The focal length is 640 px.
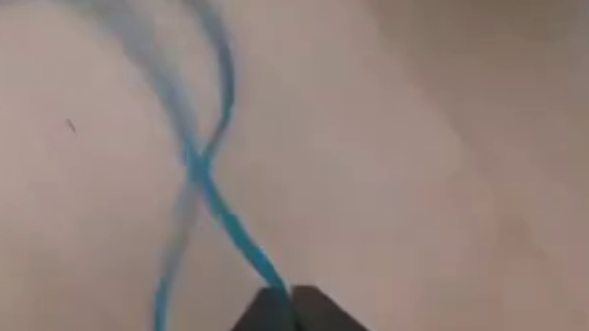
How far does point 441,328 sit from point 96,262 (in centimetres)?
7.3

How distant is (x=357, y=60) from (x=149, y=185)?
0.052 m

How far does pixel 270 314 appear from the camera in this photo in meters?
0.093

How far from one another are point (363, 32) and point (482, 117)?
0.032 m

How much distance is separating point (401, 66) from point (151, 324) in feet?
0.251

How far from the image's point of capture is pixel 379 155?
0.141m

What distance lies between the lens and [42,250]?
0.124 meters

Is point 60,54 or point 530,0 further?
point 530,0

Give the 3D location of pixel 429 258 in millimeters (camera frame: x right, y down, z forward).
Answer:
(28, 20, 139)

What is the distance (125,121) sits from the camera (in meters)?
0.131

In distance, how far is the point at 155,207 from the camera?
0.130 metres

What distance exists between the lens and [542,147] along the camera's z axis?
148 millimetres

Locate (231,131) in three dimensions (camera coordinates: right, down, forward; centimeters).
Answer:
(-1.4, -0.7, 13.5)

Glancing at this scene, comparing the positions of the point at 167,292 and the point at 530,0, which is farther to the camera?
the point at 530,0

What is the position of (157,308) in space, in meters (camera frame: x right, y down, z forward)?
(-0.028, 0.029, 0.127)

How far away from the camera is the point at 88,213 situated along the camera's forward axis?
5.00 inches

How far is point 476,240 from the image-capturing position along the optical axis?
0.142 metres

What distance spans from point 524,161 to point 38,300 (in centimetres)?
10.7

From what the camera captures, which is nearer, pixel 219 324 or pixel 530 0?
pixel 219 324

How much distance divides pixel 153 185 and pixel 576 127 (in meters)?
0.093

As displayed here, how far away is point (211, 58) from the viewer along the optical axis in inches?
5.39
